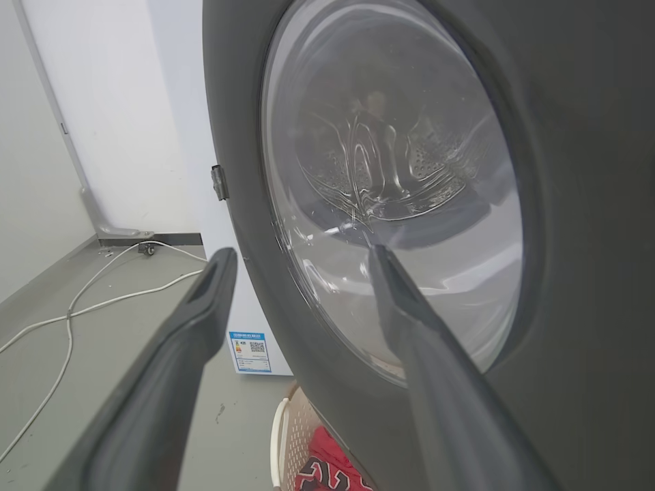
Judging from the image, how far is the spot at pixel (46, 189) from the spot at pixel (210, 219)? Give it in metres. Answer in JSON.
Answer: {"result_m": 0.884}
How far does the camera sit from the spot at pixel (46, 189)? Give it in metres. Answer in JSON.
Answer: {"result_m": 1.001}
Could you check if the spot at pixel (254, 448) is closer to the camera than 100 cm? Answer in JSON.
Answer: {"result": true}
